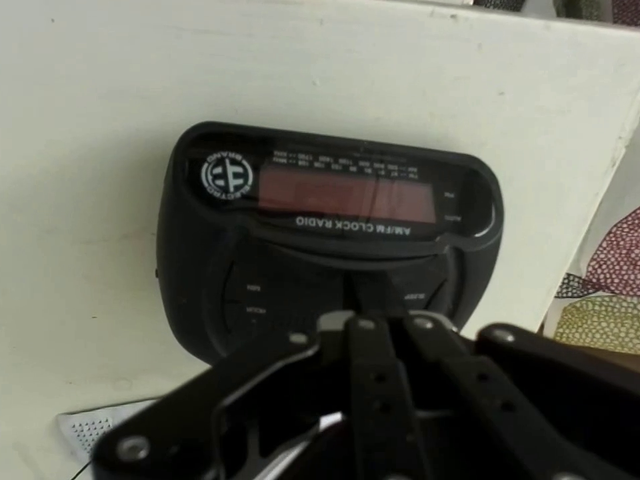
**Question:** Compute the depth of the spot at pixel (139,81) in camera coordinates. Measure in inches.
**Answer:** approx. 7.0 inches

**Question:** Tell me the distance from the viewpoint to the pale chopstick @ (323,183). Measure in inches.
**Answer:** I'd need a view that shows the pale chopstick, and this one doesn't.

**Question:** Give me the range from the camera to the spot at pixel (453,68). Measure in inches.
**Answer:** approx. 7.7 inches

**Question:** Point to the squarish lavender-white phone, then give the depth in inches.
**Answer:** I don't see a squarish lavender-white phone.

**Question:** Estimate depth: the white nightstand @ (52,200). Measure in inches.
**Answer:** approx. 7.7 inches

